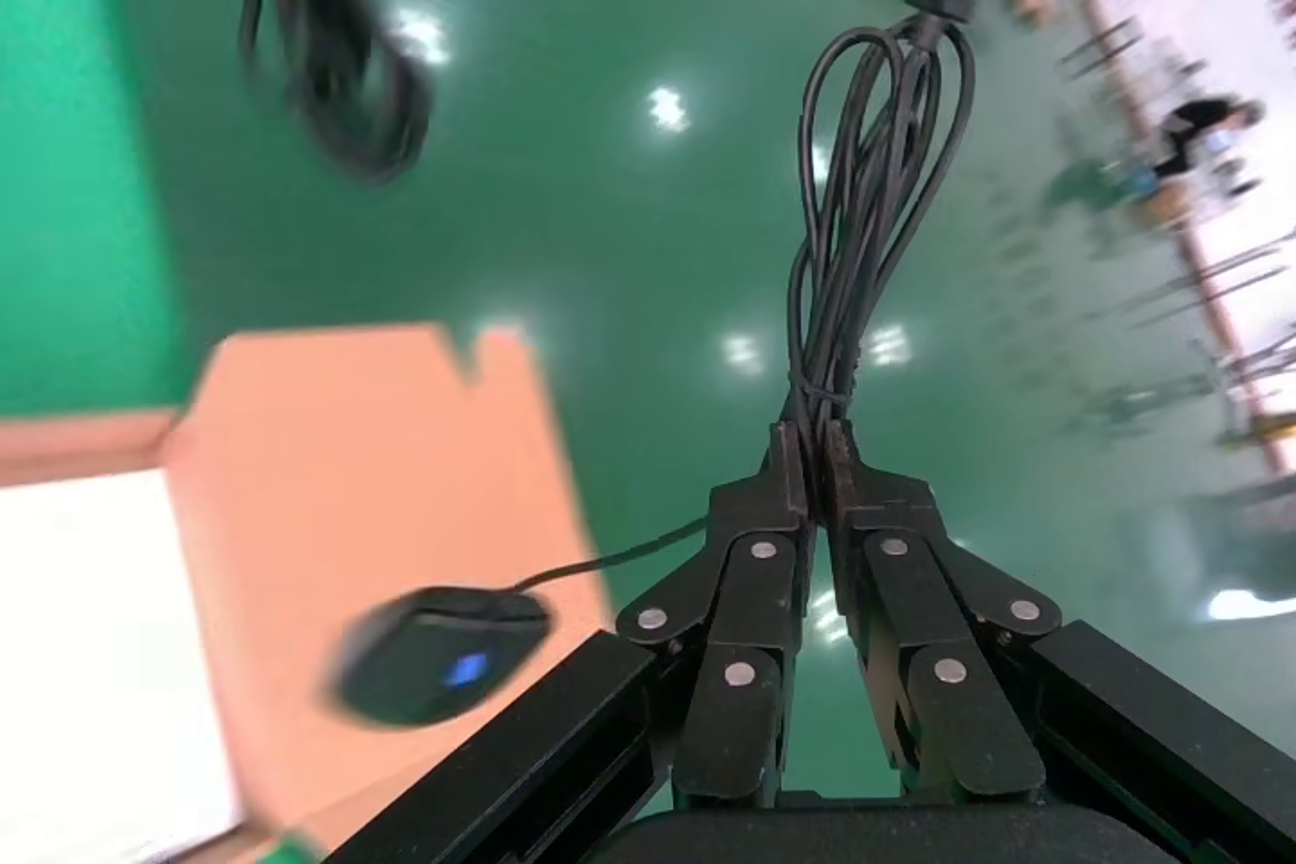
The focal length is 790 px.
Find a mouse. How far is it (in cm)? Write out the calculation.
Pixel: (438, 647)
Edge pixels: (341, 657), (528, 657)
Apparent size = 528 − 341 = 187 px
True size ≈ 11.0 cm
Distance from the camera = focal length × true size ÷ apparent size = 790 × 11.0 ÷ 187 = 46.5 cm
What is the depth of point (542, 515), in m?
0.56
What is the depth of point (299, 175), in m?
0.61
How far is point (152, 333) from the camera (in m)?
0.50
